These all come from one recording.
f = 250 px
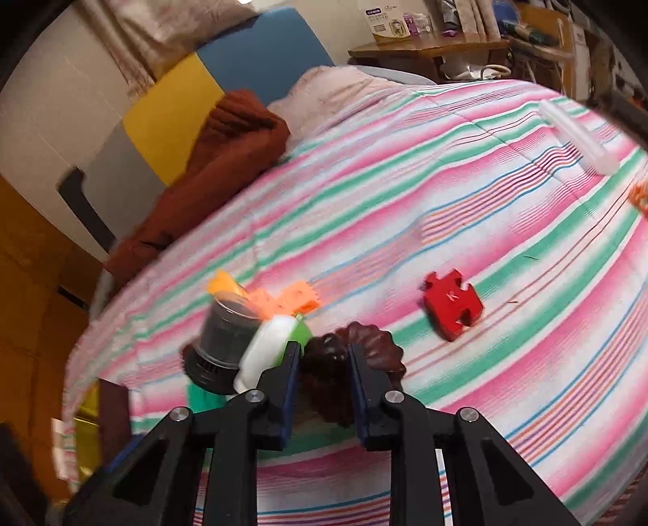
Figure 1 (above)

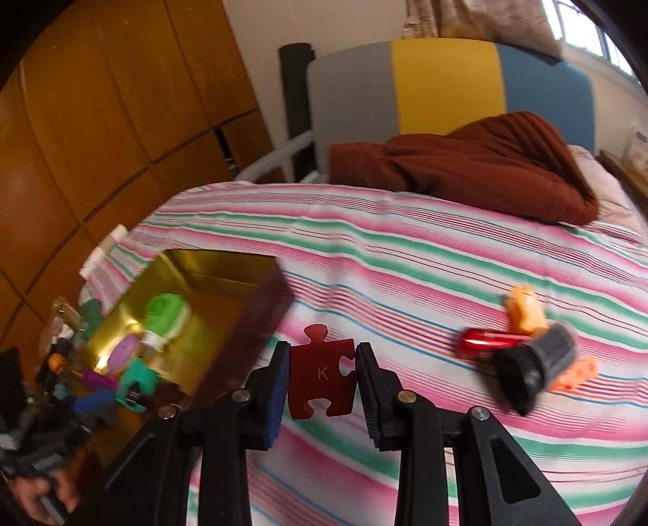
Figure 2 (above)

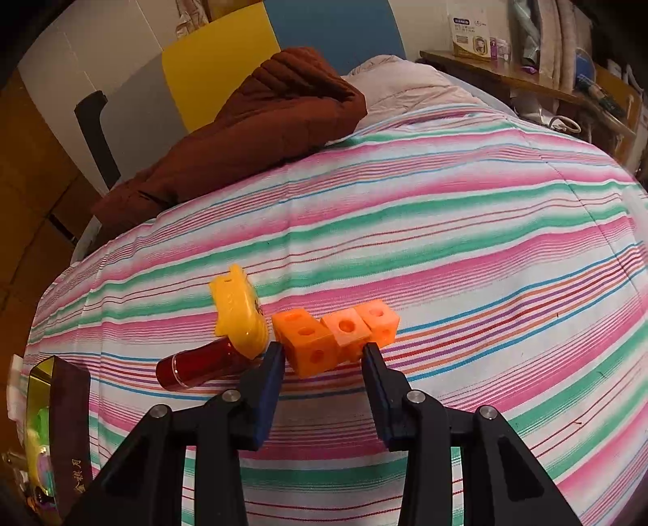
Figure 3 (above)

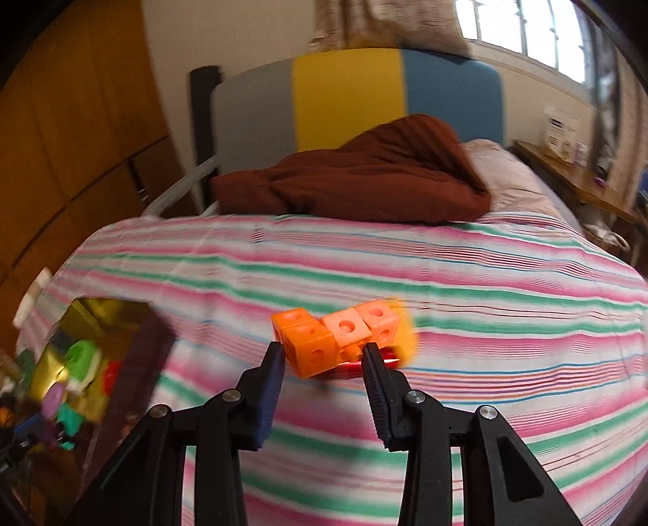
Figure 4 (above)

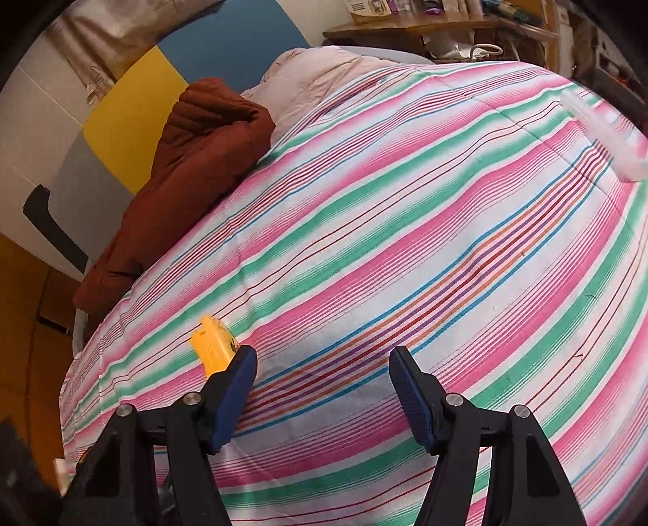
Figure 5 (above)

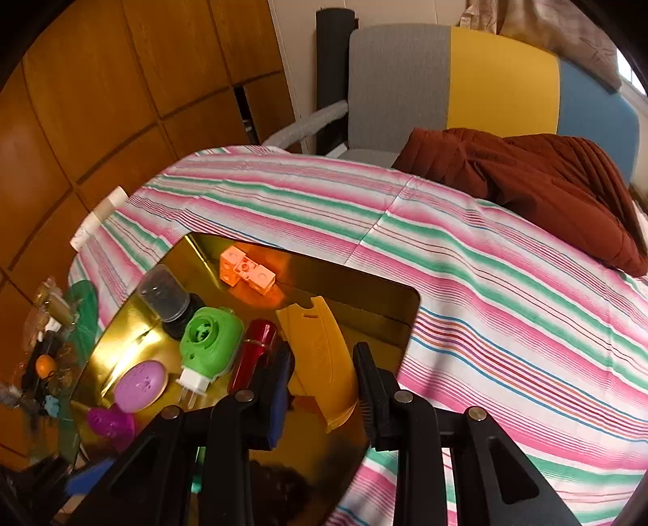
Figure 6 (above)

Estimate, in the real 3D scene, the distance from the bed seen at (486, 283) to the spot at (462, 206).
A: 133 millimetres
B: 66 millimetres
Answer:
A
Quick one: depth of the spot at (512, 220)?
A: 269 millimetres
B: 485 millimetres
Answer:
A
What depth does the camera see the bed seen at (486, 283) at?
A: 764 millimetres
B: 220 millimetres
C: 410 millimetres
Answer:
B
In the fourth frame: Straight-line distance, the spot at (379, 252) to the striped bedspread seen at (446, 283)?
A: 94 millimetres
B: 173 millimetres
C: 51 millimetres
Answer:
A
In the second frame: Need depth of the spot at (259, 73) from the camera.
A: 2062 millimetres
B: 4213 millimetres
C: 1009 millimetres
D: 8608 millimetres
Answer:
C
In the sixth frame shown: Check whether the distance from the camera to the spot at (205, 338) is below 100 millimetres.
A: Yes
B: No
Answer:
B
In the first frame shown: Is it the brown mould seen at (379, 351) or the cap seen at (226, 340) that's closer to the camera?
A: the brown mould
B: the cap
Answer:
A
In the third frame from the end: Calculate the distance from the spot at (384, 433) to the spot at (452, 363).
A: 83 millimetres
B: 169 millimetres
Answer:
B
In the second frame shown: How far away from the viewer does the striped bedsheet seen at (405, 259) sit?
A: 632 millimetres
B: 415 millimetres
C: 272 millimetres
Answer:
C
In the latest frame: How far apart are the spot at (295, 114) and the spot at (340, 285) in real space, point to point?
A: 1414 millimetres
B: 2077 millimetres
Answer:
A
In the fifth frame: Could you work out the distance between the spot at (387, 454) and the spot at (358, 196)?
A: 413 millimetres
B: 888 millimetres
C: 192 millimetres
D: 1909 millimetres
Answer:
C
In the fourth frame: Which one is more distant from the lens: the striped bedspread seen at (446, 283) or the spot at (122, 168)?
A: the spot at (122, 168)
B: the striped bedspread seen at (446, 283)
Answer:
A
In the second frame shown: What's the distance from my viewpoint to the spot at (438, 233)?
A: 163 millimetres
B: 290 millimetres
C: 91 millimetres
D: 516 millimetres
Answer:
B
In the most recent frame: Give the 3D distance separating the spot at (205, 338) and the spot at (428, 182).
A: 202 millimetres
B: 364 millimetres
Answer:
B
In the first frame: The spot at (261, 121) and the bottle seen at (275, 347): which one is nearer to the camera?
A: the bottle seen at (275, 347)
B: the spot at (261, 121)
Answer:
A
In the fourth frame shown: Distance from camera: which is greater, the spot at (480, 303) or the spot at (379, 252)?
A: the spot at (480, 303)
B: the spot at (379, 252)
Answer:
B
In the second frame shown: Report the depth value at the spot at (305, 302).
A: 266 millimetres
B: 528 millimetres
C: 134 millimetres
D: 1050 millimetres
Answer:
A
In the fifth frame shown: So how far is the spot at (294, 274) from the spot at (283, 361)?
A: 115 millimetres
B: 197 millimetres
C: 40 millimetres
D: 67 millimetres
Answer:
D
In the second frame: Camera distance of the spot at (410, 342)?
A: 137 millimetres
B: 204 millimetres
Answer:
B
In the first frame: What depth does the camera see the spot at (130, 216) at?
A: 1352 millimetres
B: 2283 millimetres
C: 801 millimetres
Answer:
C
